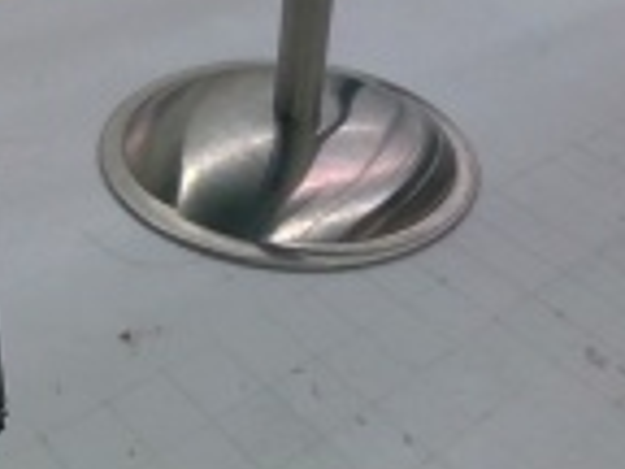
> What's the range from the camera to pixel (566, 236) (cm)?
roughly 35.1 cm
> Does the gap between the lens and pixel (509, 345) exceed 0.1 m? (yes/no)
yes
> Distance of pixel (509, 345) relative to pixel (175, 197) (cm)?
roughly 12.9 cm
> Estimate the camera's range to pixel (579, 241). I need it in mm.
roughly 350 mm
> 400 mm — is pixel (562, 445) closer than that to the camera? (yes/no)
yes
